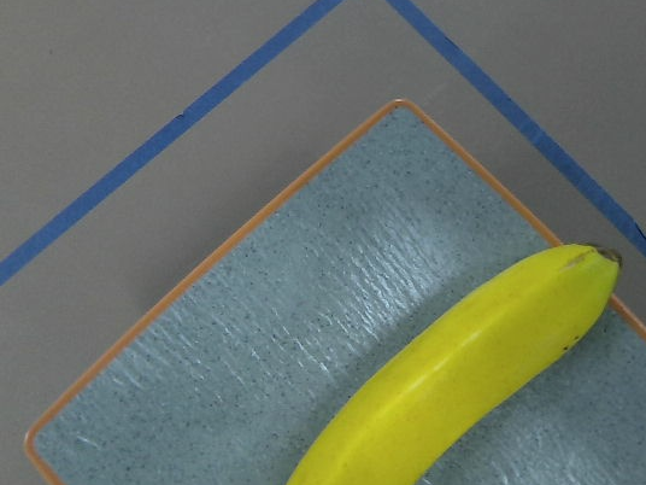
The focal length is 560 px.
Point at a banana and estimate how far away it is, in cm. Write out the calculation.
Pixel: (521, 320)
Opposite edges: (420, 335), (488, 412)
Apparent size = sqrt((488 - 420)^2 + (412 - 335)^2) = 103 px
Actual size: about 3.9 cm
Distance = focal length * actual size / apparent size = 560 * 3.9 / 103 = 21.2 cm
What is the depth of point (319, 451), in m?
0.21
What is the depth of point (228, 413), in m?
0.22
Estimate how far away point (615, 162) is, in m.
0.30
